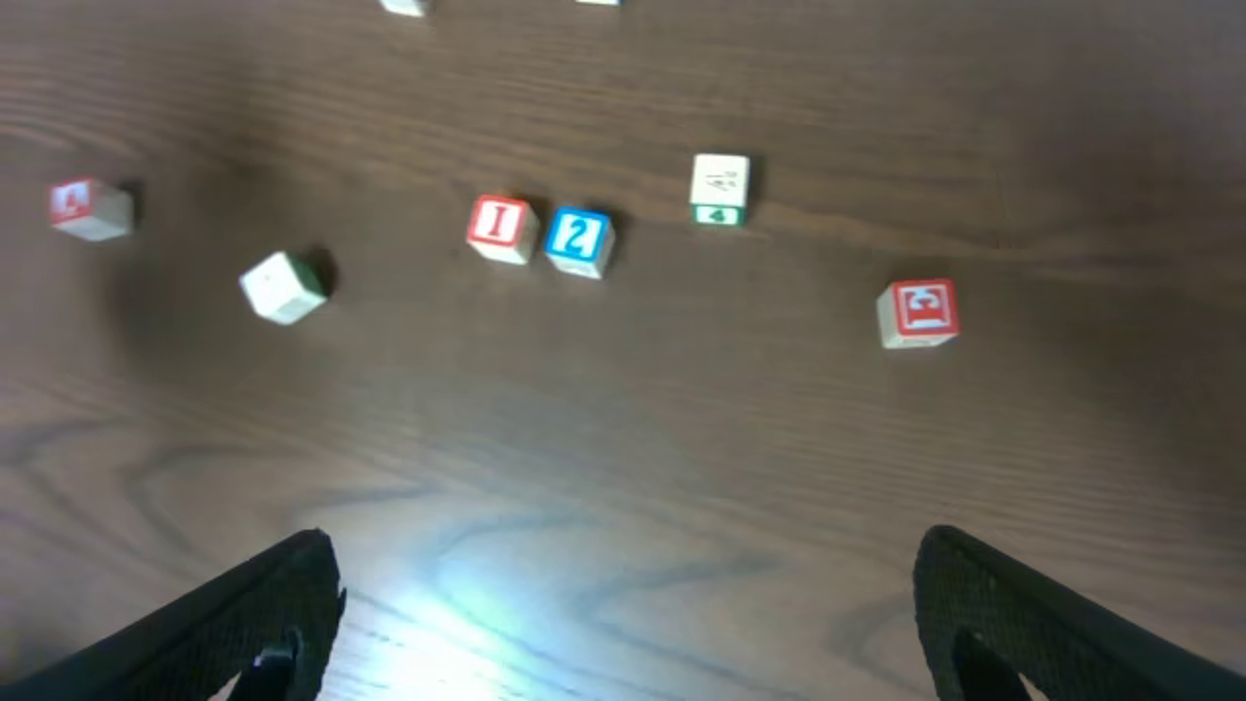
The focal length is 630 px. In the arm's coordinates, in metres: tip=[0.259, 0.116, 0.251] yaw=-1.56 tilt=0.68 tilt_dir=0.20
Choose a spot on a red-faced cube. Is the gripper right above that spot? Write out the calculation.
Red-faced cube: pixel (503, 226)
Where the gripper would land: (688, 524)
Gap right in the image ≈ -0.102 m
Gap up in the image ≈ 0.165 m
Image right, in the arm's axes = (cos(yaw), sin(yaw)) = (cos(-1.56), sin(-1.56)) = (0.011, -1.000)
Image up, in the arm's axes = (-sin(yaw), cos(yaw)) = (1.000, 0.011)
Move = gap right × image right + gap up × image up = -0.102 × (0.011, -1.000) + 0.165 × (1.000, 0.011) = (0.164, 0.104) m
Target = tip + move = (0.259, 0.116) + (0.164, 0.104) = (0.423, 0.220) m
Length of the move = √(0.164² + 0.104²) = 0.194 m
Lined up (within 0.02 m)? 0.194 ≥ 0.02, so no
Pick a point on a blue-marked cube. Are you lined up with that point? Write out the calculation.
Blue-marked cube: pixel (577, 242)
Where the gripper would land: (688, 524)
Gap right in the image ≈ -0.058 m
Gap up in the image ≈ 0.154 m
Image right, in the arm's axes = (cos(yaw), sin(yaw)) = (cos(-1.56), sin(-1.56)) = (0.011, -1.000)
Image up, in the arm's axes = (-sin(yaw), cos(yaw)) = (1.000, 0.011)
Move = gap right × image right + gap up × image up = -0.058 × (0.011, -1.000) + 0.154 × (1.000, 0.011) = (0.153, 0.060) m
Target = tip + move = (0.259, 0.116) + (0.153, 0.060) = (0.412, 0.176) m
Length of the move = √(0.153² + 0.060²) = 0.164 m
Lined up (within 0.02 m)? 0.164 ≥ 0.02, so no
